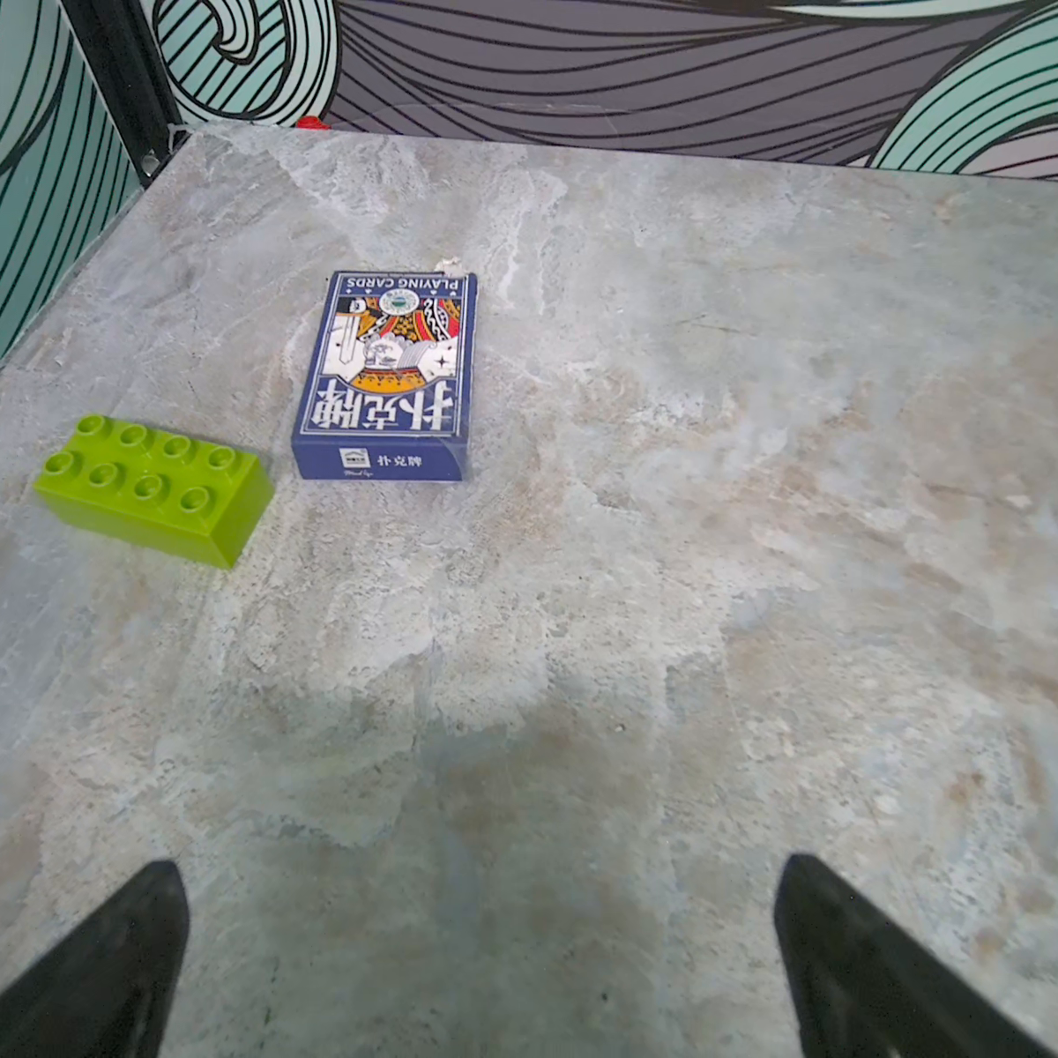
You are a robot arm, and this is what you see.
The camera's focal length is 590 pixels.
The green brick at (175, 494) is how far from the camera in cm? Tell me briefly.
Answer:
I'd estimate 19.4 cm.
How long is it, the green brick at (175, 494) in cm? Tell me briefly.
Answer:
It's 7.5 cm long.
Confirm or deny: the blue playing-card pack at (387, 394) is wider than 3 cm.
Answer:
Yes.
